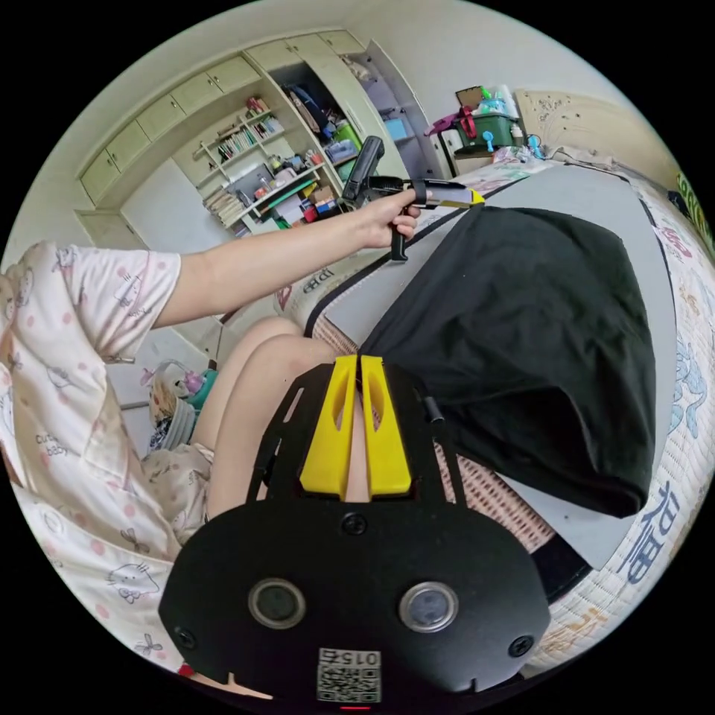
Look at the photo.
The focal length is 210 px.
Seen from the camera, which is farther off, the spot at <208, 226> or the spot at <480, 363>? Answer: The spot at <208, 226>
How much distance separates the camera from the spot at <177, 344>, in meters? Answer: 1.77 m
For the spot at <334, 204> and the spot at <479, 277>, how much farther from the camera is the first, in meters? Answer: 2.03 m
